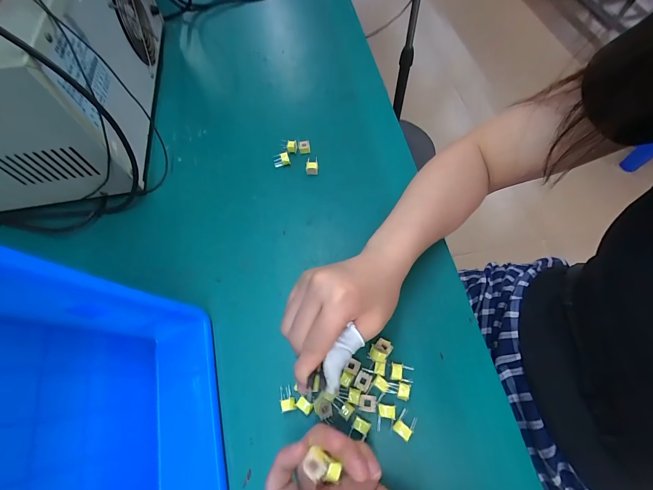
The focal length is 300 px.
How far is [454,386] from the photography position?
306mm

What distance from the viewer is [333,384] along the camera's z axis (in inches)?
8.96

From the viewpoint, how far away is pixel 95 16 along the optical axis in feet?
1.291

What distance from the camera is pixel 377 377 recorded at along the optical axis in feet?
0.983

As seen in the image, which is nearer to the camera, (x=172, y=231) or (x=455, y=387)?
(x=455, y=387)

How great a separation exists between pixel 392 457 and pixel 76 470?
0.819 ft

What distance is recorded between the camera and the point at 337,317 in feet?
0.739

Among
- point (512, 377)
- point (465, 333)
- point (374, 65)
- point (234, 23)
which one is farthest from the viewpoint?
point (374, 65)

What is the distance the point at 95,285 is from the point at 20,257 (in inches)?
1.91

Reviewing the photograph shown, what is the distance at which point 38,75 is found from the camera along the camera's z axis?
0.283 m

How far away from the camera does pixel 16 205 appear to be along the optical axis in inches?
16.45

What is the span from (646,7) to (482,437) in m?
2.463

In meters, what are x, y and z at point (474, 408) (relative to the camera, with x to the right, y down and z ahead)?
(0.145, 0.160, 0.298)

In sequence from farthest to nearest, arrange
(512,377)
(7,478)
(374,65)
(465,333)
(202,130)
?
(374,65) > (202,130) > (512,377) > (465,333) > (7,478)

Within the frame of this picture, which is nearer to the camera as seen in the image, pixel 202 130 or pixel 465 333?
pixel 465 333

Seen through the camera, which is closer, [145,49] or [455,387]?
[455,387]

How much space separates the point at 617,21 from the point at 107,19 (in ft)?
7.859

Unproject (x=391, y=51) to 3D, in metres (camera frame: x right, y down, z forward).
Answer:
(0.218, -0.645, 1.017)

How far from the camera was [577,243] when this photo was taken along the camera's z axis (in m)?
1.291

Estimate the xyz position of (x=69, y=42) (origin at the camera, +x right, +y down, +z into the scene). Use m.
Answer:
(-0.275, -0.217, 0.326)

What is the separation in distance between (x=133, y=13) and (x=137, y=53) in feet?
0.230

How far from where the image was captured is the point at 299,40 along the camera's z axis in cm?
61.4

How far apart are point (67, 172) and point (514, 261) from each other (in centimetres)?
151.2
